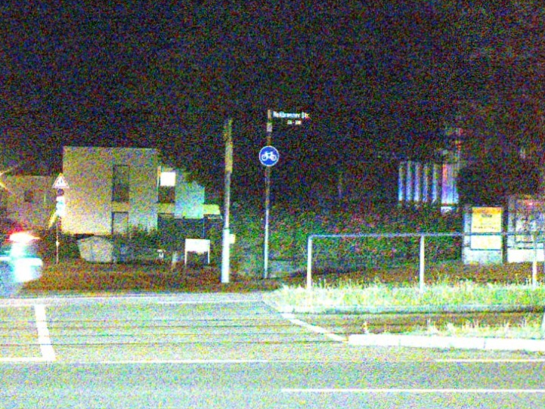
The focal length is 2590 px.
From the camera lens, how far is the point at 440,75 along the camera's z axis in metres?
54.4

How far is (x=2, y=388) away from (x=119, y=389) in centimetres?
95

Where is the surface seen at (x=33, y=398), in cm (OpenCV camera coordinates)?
(-183, 147, 1978)

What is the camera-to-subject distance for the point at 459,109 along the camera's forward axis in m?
58.8

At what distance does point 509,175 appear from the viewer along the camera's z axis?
2426 inches

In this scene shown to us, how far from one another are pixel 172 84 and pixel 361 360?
52686 millimetres

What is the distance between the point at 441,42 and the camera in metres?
58.8

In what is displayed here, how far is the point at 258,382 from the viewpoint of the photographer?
69.3 ft

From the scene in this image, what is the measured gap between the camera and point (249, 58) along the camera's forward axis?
5912 cm

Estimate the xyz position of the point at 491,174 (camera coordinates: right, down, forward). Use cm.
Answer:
(524, -72, 6208)

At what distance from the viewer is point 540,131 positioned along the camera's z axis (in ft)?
169

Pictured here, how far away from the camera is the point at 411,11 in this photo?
192 feet

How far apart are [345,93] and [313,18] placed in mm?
1827

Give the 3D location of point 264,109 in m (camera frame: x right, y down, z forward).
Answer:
(-0.17, -2.14, 58.93)

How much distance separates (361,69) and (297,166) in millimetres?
3684

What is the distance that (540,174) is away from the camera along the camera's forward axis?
202ft

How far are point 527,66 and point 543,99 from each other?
906 mm

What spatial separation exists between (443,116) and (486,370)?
36.7 meters

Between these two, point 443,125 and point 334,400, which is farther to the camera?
point 443,125

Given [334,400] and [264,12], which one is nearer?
[334,400]
